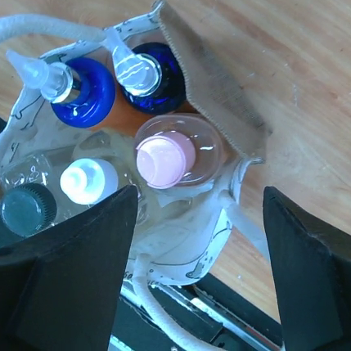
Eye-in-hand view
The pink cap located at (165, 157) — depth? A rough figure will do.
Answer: 17 centimeters
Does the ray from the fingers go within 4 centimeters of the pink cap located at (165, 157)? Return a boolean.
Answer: true
